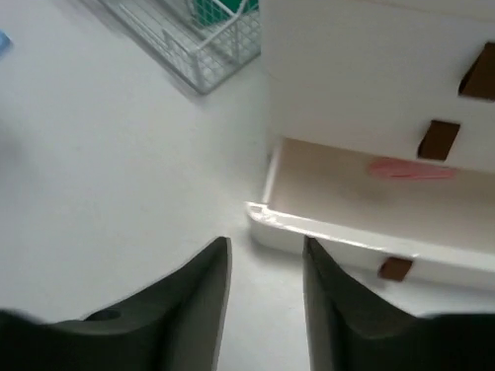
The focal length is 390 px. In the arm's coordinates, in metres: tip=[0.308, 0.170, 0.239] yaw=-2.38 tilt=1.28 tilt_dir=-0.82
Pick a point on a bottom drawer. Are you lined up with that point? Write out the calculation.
Bottom drawer: pixel (474, 228)
Spot straight below the gripper: (268, 314)
Error right in the image ≈ 0.204 m
Error up in the image ≈ 0.085 m
Image right, in the arm's axes = (cos(yaw), sin(yaw)) = (cos(-2.38), sin(-2.38)) = (-0.724, -0.690)
Image up, in the arm's axes = (-sin(yaw), cos(yaw)) = (0.690, -0.724)
Move = error right · image right + error up · image up = 0.204 · (-0.724, -0.690) + 0.085 · (0.690, -0.724) = (-0.089, -0.202) m
Goal = tip + move = (0.308, 0.170) + (-0.089, -0.202) = (0.219, -0.032) m
Length of the move = √((-0.089)² + (-0.202)²) = 0.221 m
Lined up (within 0.02 m)? 0.221 ≥ 0.02, so no
